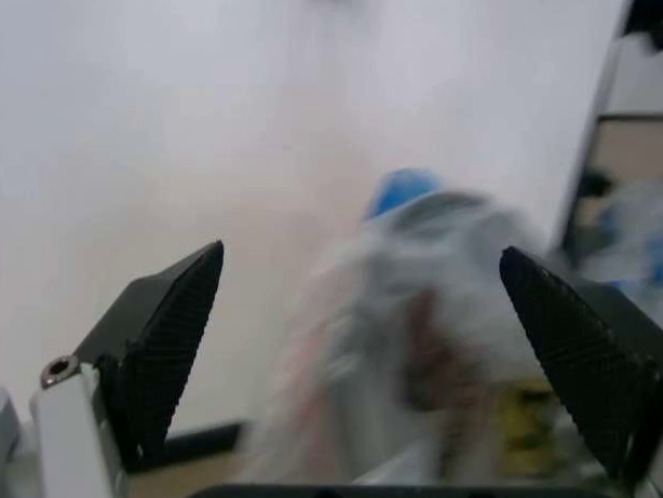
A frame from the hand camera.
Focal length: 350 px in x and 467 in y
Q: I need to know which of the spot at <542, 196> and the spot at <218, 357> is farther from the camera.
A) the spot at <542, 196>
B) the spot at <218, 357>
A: A)
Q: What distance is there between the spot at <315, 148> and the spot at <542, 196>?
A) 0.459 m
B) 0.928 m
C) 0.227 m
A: A)
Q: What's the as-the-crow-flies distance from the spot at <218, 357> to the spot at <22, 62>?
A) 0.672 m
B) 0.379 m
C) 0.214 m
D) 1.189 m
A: B)
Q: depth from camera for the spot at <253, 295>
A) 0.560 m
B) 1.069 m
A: A)
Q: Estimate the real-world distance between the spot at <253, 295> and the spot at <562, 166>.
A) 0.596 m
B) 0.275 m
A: A)
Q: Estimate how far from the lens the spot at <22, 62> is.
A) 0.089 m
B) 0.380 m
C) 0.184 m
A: B)
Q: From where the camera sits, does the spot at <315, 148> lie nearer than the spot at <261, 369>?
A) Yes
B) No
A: A)
